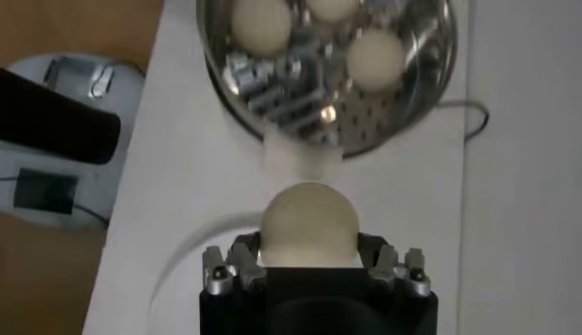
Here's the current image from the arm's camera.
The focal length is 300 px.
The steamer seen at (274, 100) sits 14.8 inches from the camera.
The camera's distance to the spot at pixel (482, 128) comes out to 21.2 inches.
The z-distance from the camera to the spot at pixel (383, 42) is 14.4 inches.
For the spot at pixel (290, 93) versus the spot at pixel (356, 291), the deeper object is the spot at pixel (290, 93).
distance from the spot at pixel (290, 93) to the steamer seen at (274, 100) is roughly 0.9 inches
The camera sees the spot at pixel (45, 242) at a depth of 44.5 inches.
